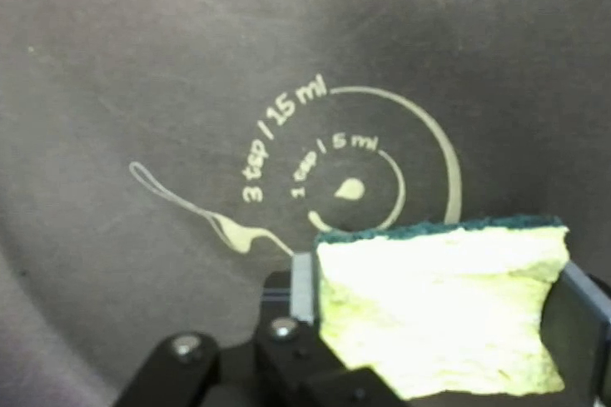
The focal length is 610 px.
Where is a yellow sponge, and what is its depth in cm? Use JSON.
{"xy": [445, 337], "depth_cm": 15.5}
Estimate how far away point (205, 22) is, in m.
0.159
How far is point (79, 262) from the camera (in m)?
0.198
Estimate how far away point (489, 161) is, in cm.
16.3
